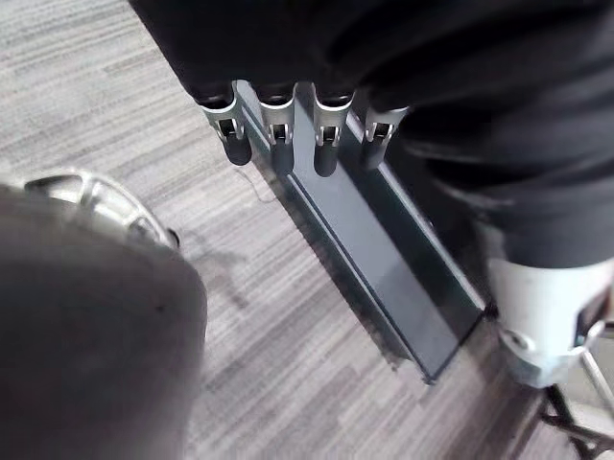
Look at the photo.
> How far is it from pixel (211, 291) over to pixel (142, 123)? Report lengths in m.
0.361
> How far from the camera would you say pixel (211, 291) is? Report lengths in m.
0.587
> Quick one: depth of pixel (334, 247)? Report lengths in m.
0.553
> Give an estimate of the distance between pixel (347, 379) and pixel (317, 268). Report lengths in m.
0.258
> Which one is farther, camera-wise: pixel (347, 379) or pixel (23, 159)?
pixel (347, 379)
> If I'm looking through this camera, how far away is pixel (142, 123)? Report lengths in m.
0.581
